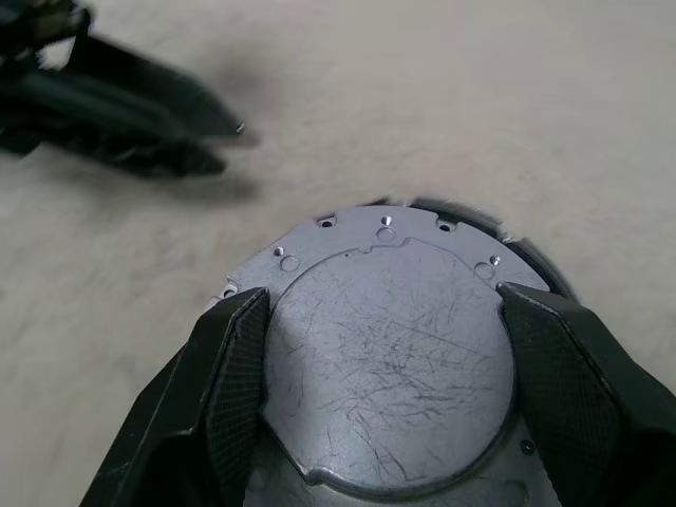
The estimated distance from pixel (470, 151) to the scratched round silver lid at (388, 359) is 13 centimeters.
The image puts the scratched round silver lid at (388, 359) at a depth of 9 centimeters.
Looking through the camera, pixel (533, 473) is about 8 centimeters away.
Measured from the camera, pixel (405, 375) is 9 centimeters away.
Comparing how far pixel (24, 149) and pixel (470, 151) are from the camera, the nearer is pixel (24, 149).
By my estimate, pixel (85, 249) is 16 centimeters from the camera.
